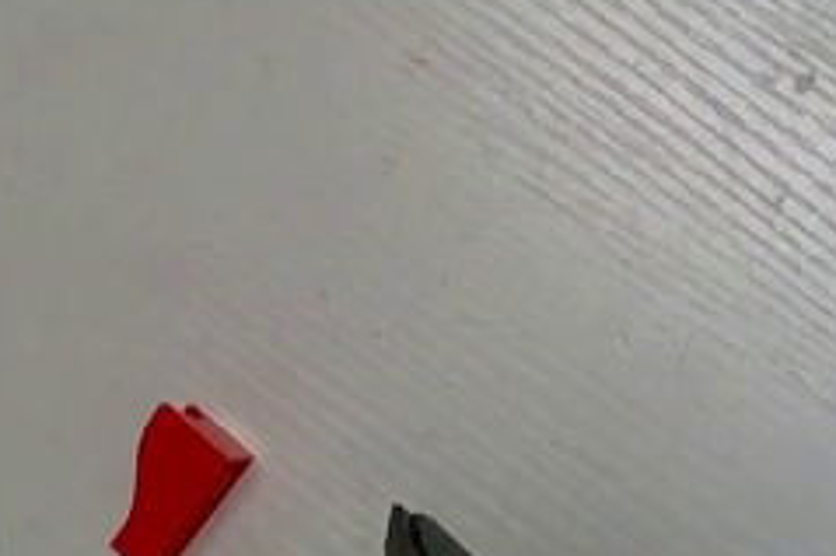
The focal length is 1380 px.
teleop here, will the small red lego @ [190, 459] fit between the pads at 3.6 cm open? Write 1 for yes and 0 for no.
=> 1
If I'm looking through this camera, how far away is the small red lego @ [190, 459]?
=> 28.5 cm.
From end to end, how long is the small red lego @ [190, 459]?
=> 3.4 cm.
